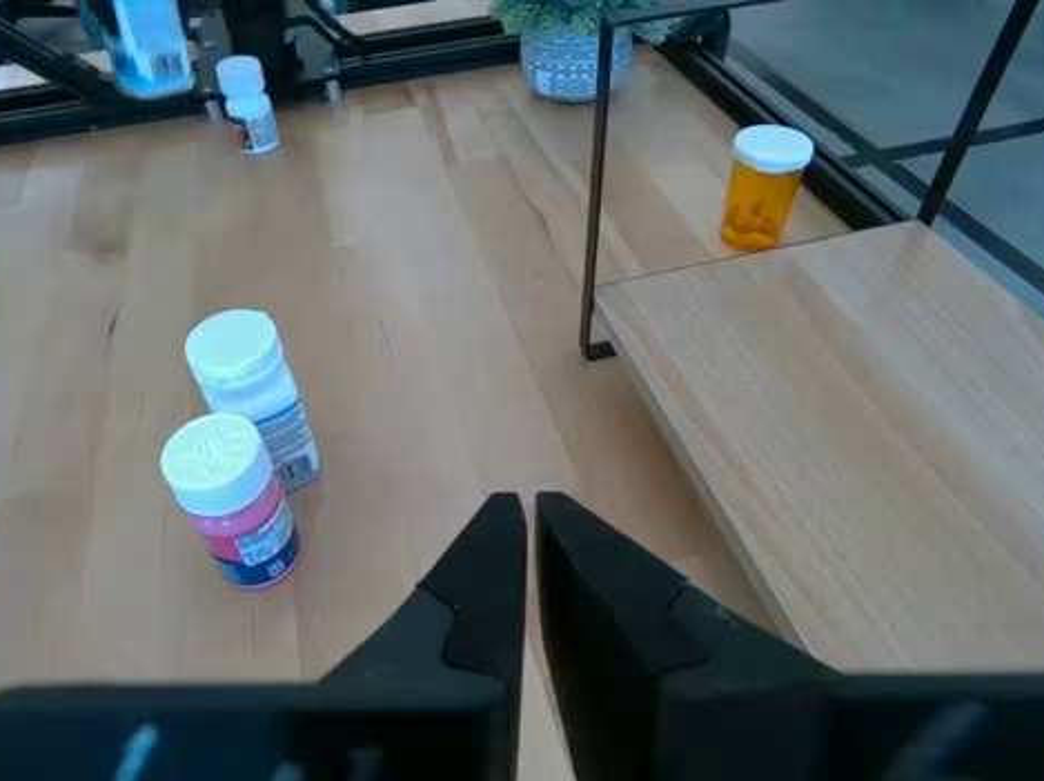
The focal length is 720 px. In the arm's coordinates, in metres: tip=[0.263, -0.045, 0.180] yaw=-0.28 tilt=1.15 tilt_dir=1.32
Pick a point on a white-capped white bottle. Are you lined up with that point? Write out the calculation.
White-capped white bottle: at (241, 374)
Spot straight below the gripper: below the image
Error right in the image ≈ -0.112 m
Error up in the image ≈ 0.153 m
Image right, in the arm's axes = (cos(yaw), sin(yaw)) = (cos(-0.28), sin(-0.28)) = (0.961, -0.276)
Image up, in the arm's axes = (-sin(yaw), cos(yaw)) = (0.276, 0.961)
Move = error right × image right + error up × image up = -0.112 × (0.961, -0.276) + 0.153 × (0.276, 0.961) = (-0.065, 0.178) m
Target = tip + move = (0.263, -0.045) + (-0.065, 0.178) = (0.198, 0.133) m
Distance to move = √((-0.065)² + 0.178²) = 0.189 m
Lined up (within 0.02 m)? 0.189 ≥ 0.02, so no
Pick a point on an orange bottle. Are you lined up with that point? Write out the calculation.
Orange bottle: at (771, 145)
Spot straight below the gripper: below the image
Error right in the image ≈ 0.160 m
Error up in the image ≈ 0.341 m
Image right, in the arm's axes = (cos(yaw), sin(yaw)) = (cos(-0.28), sin(-0.28)) = (0.961, -0.276)
Image up, in the arm's axes = (-sin(yaw), cos(yaw)) = (0.276, 0.961)
Move = error right × image right + error up × image up = 0.160 × (0.961, -0.276) + 0.341 × (0.276, 0.961) = (0.248, 0.284) m
Target = tip + move = (0.263, -0.045) + (0.248, 0.284) = (0.511, 0.239) m
Distance to move = √(0.248² + 0.284²) = 0.377 m
Lined up (within 0.02 m)? 0.377 ≥ 0.02, so no
